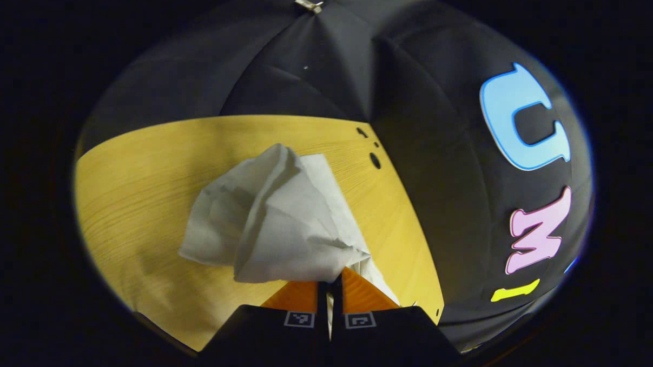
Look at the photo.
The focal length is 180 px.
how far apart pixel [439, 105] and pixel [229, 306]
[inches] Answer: roughly 22.2 in
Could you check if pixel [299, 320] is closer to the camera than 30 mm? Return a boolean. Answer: false
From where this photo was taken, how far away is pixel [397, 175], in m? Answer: roughly 0.518 m
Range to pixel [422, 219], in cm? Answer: roughly 48.7 cm
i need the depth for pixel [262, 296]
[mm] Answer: roughly 114 mm
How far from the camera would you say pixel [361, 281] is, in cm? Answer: roughly 9.7 cm
